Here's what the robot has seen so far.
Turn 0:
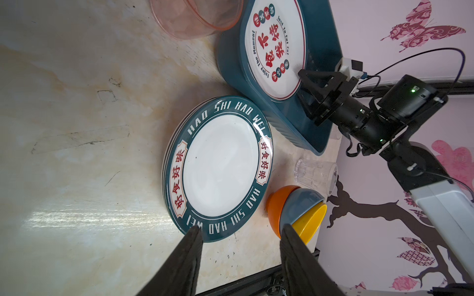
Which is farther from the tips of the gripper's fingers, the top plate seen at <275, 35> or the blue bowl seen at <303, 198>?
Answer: The top plate
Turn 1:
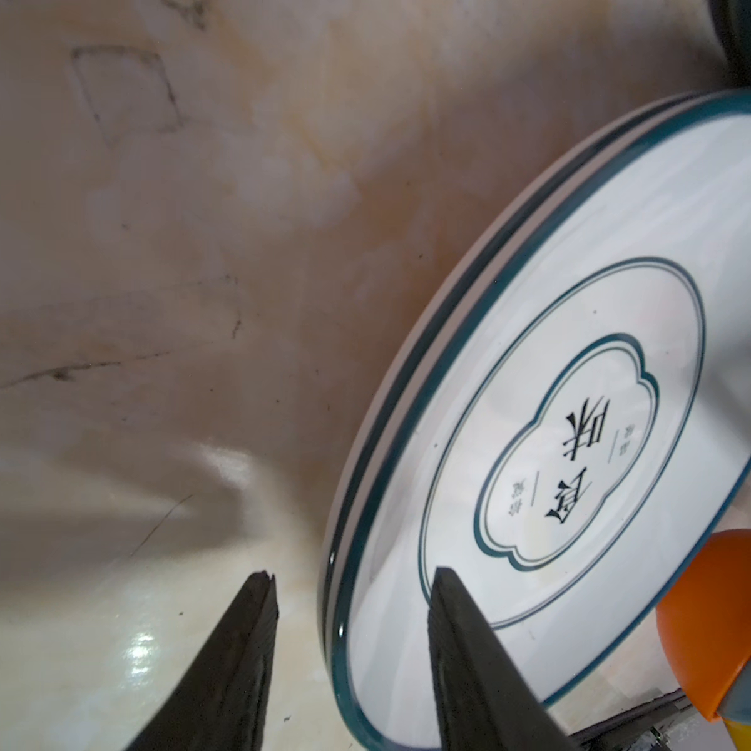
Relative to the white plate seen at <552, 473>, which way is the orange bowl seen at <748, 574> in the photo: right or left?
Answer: Right
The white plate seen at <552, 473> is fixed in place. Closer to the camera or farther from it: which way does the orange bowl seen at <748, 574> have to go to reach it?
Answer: Closer
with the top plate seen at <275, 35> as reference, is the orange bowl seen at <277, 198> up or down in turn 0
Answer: Down
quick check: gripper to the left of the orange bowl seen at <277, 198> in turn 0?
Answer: Yes
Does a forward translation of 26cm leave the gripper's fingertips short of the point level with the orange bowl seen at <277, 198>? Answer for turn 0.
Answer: No
